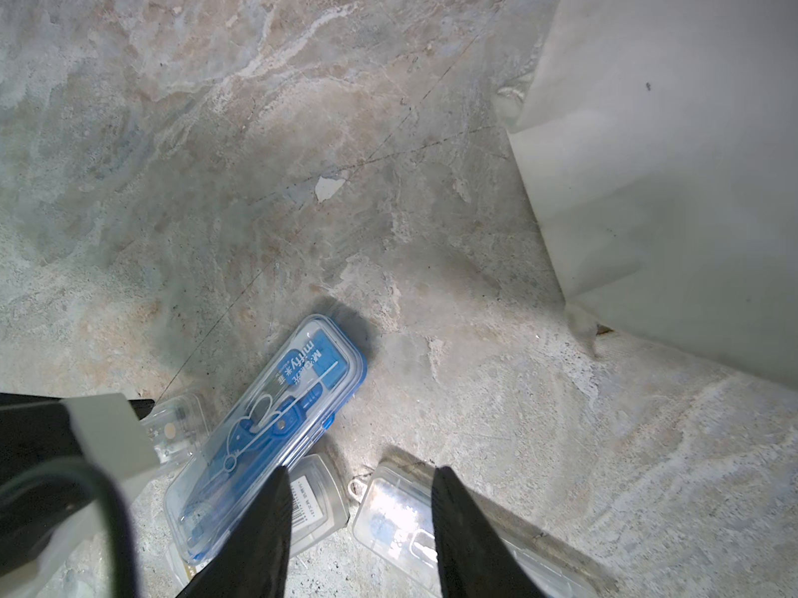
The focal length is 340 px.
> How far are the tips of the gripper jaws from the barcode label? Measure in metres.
0.145 m
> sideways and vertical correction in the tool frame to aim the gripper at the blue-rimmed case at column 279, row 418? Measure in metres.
left: 0.046 m and down: 0.066 m
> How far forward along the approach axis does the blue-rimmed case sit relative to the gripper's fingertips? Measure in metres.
0.089 m
